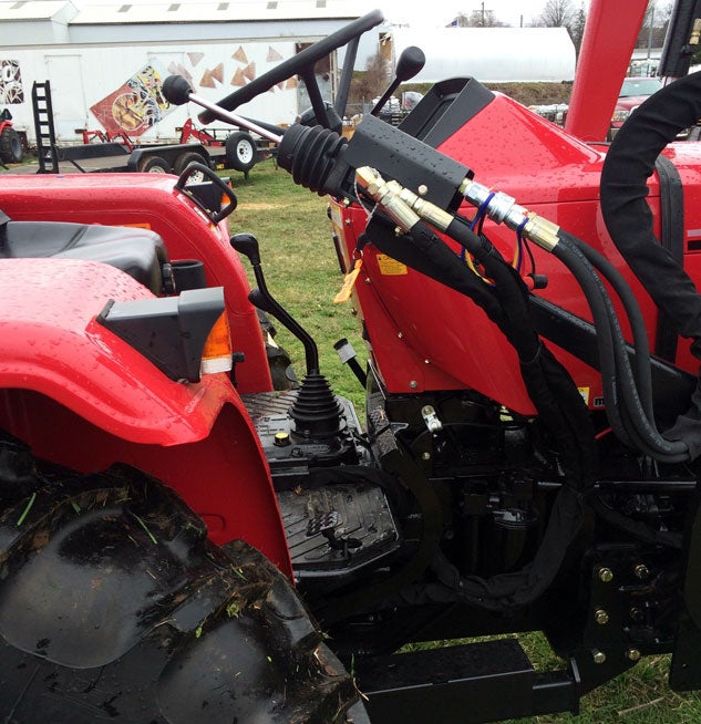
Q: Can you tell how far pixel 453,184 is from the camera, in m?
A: approximately 1.71 m
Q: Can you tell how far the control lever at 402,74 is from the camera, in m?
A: approximately 2.04 m
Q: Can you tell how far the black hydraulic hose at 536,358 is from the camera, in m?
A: approximately 1.85 m
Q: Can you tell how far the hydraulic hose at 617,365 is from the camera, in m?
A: approximately 1.80 m
